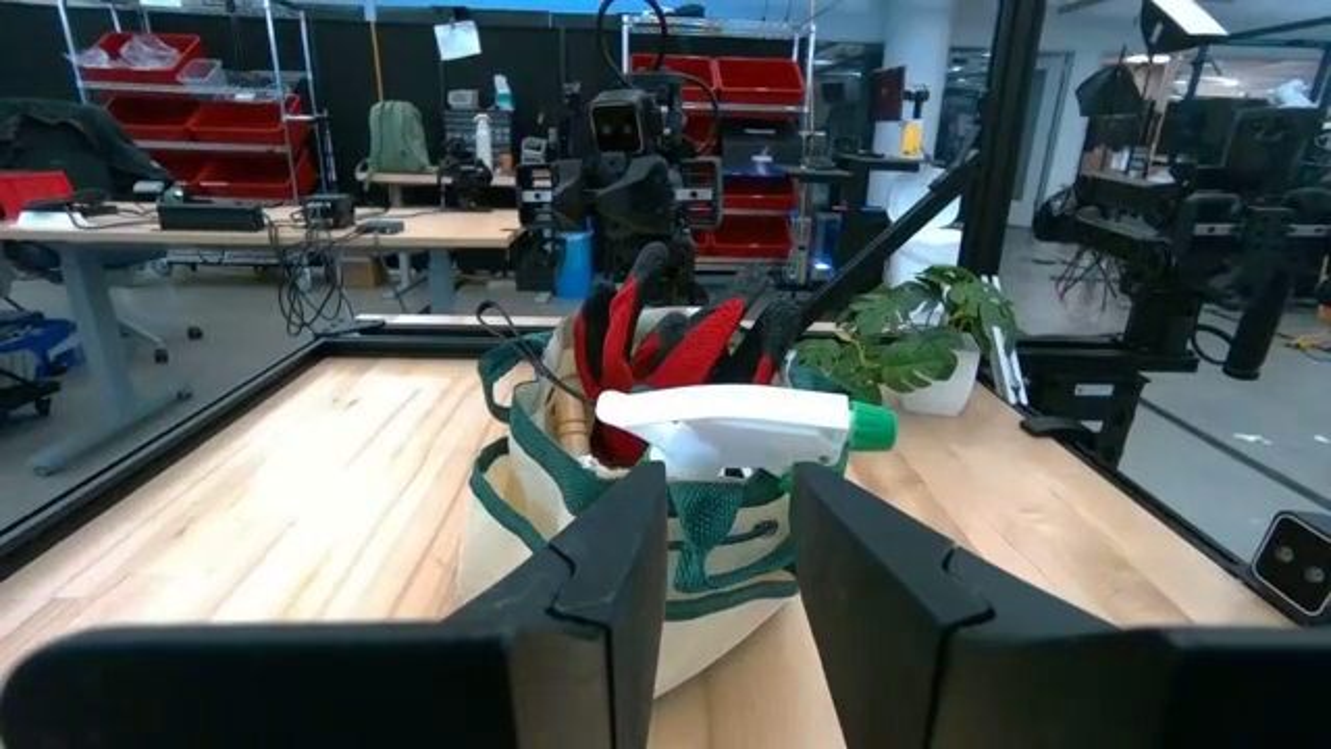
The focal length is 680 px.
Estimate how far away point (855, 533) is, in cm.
7.7
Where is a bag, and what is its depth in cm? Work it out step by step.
Position in the image: (400, 155)
Endpoints: (395, 100), (398, 171)
Span in pixels = sqrt((398 - 395)**2 + (171 - 100)**2) = 71 px
Real span ~ 41.2 cm
Depth = focal length * real span / span in pixels = 680 * 41.2 / 71 = 394.6 cm
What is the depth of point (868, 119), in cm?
415.0
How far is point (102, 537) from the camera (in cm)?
41.4
